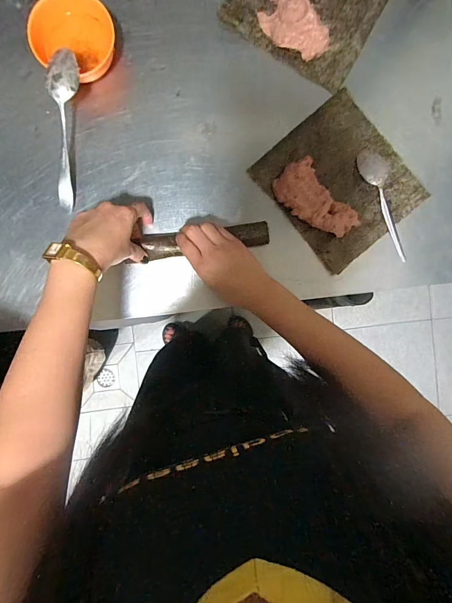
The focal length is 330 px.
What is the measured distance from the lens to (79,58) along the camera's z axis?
0.45 meters

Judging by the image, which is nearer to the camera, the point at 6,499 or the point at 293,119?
the point at 6,499

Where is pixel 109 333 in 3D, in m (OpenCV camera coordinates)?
(-0.443, 0.121, 1.265)

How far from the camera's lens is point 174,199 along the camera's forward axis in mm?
477

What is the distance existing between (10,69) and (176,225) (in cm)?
31.2

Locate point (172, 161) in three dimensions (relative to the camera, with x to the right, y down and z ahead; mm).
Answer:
(-77, -201, 474)

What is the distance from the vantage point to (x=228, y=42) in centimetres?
46.9

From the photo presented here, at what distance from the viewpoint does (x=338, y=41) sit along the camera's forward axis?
1.558ft

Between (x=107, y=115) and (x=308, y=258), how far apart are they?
0.36 meters

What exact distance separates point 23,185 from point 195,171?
0.25 meters

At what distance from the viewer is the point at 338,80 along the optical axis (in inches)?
18.90

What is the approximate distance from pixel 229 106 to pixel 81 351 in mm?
392

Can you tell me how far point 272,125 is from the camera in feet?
1.57

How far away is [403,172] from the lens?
1.595 feet

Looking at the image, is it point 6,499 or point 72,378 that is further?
point 72,378

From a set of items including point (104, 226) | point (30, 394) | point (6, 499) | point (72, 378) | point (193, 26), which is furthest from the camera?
point (193, 26)

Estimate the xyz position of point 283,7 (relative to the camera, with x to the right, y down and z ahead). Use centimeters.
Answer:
(7.8, -39.5, 44.2)

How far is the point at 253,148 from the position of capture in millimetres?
481

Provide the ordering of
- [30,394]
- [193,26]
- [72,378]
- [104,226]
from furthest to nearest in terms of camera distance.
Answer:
[193,26], [104,226], [72,378], [30,394]

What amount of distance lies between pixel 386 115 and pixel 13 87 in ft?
1.84

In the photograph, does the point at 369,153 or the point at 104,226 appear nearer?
the point at 104,226

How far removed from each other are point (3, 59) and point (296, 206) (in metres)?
0.46

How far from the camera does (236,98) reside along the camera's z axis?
47.5 centimetres
